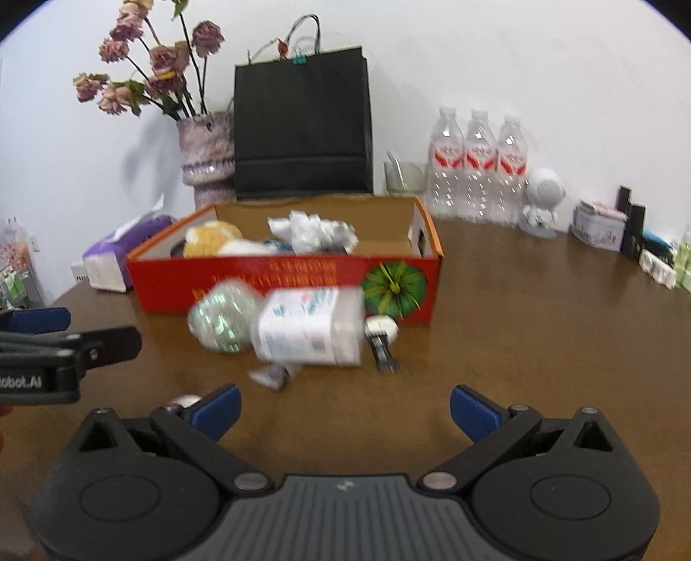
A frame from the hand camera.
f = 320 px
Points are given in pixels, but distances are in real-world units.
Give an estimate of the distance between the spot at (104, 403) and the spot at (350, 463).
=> About 21 centimetres
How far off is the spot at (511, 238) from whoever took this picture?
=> About 50 centimetres
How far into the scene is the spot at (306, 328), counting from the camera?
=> About 23 centimetres
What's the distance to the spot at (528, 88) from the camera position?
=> About 44 centimetres
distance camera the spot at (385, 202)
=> About 45 centimetres
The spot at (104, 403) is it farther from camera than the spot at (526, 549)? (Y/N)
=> Y
